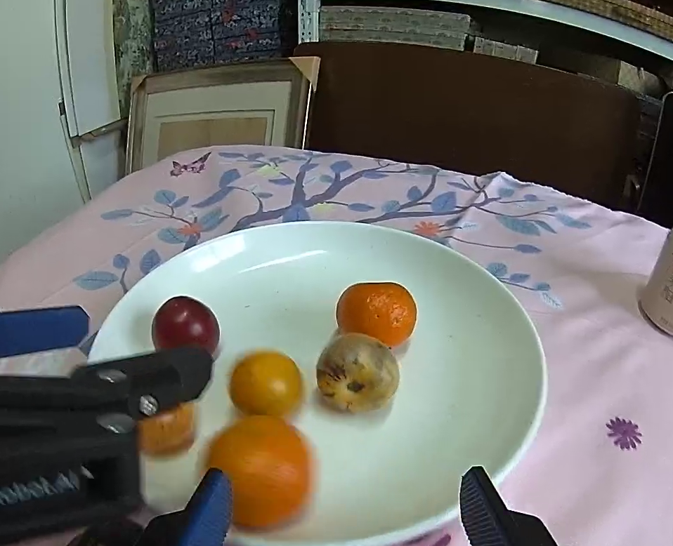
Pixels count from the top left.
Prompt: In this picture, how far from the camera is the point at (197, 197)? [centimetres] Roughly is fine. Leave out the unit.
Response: 48

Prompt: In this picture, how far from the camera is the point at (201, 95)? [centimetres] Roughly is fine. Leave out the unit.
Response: 119

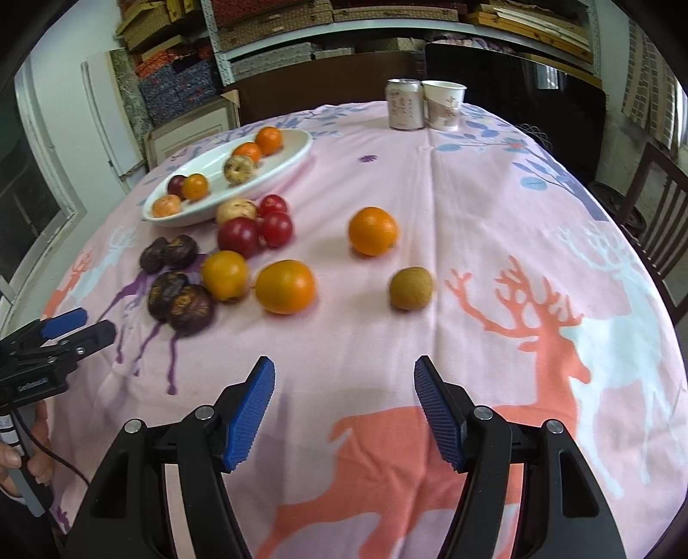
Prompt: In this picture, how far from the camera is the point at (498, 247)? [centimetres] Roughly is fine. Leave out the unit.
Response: 18

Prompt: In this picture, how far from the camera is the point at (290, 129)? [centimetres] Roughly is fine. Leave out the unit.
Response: 35

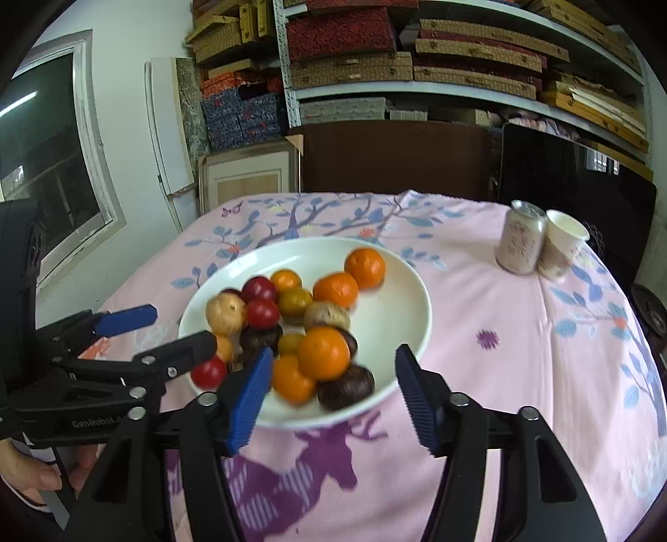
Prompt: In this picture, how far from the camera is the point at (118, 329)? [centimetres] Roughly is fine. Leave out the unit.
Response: 15

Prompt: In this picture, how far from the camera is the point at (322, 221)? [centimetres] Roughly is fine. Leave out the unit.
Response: 46

